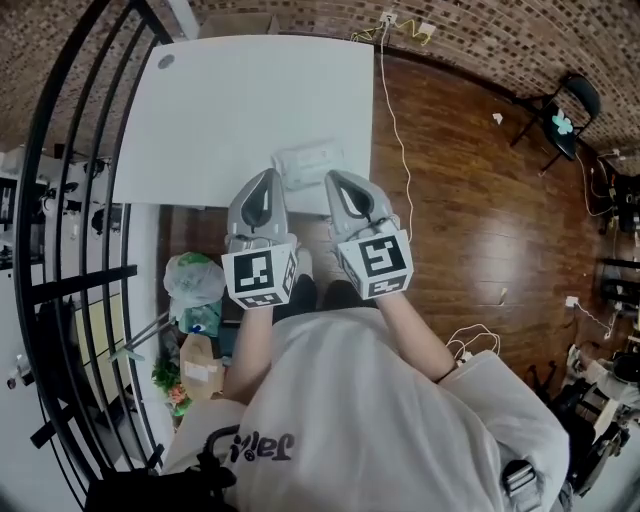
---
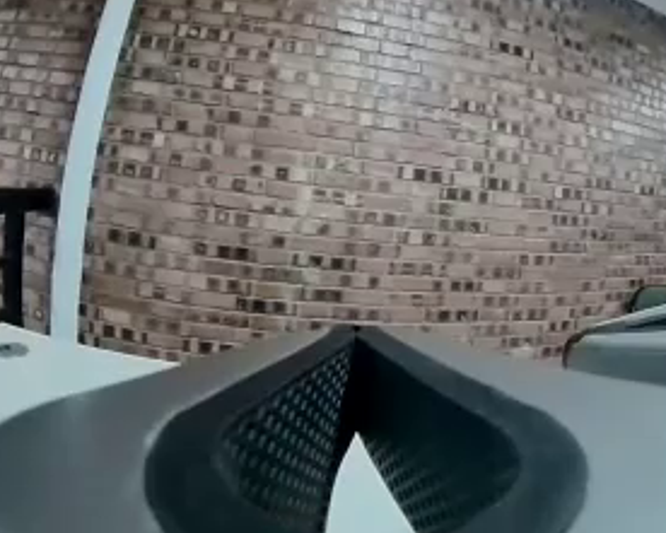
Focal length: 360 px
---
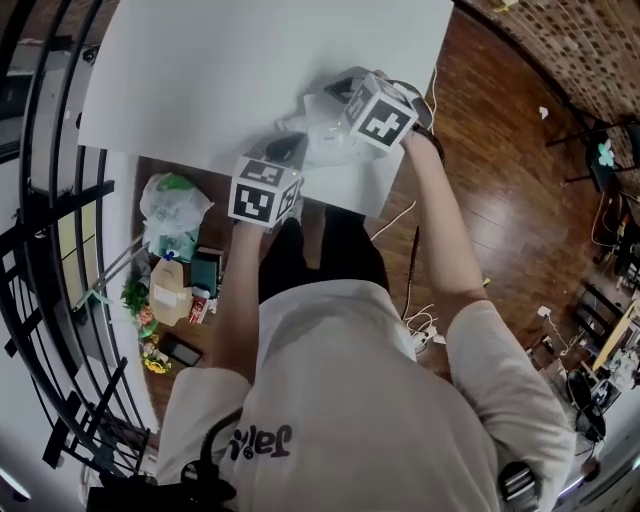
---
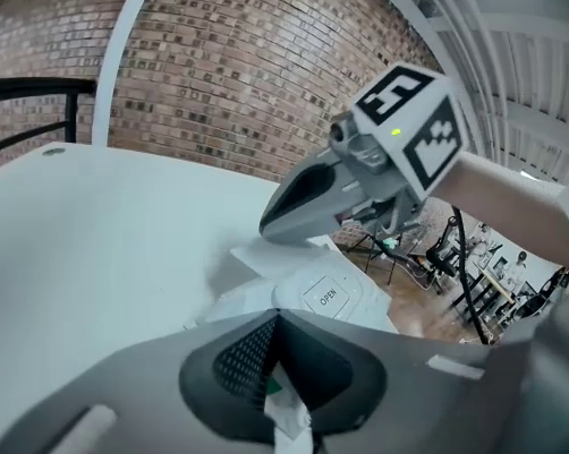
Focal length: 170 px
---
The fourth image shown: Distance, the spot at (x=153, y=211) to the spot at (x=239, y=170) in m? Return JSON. {"estimate_m": 1.0}
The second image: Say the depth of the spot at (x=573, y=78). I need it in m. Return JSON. {"estimate_m": 1.3}
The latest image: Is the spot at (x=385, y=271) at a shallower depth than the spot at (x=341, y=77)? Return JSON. {"estimate": false}
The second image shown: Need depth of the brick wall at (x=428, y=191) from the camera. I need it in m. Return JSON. {"estimate_m": 1.4}
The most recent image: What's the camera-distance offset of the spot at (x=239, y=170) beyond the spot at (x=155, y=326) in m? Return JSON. {"estimate_m": 1.0}
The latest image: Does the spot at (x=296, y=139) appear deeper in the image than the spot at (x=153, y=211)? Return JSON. {"estimate": true}
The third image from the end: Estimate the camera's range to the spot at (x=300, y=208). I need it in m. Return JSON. {"estimate_m": 1.3}
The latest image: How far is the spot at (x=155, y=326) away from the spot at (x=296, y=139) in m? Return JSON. {"estimate_m": 1.2}
